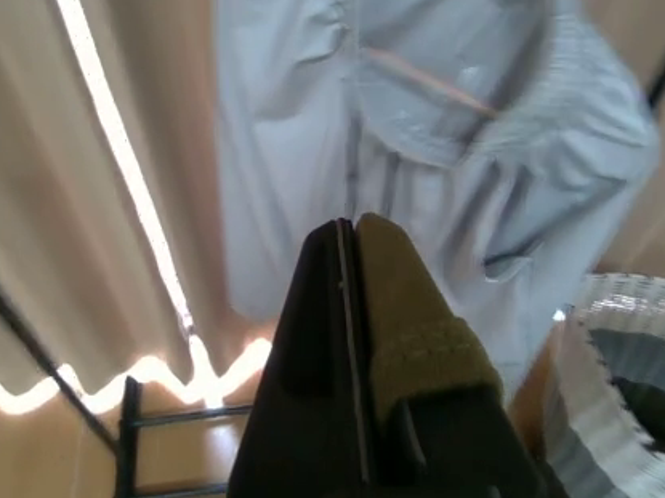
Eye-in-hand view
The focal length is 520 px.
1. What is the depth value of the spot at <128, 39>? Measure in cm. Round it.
57
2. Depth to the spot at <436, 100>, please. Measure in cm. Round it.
46
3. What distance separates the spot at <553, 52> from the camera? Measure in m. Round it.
0.34
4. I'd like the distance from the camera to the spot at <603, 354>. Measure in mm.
1027
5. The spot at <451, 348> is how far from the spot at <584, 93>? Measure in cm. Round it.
33
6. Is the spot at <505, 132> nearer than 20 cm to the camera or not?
No
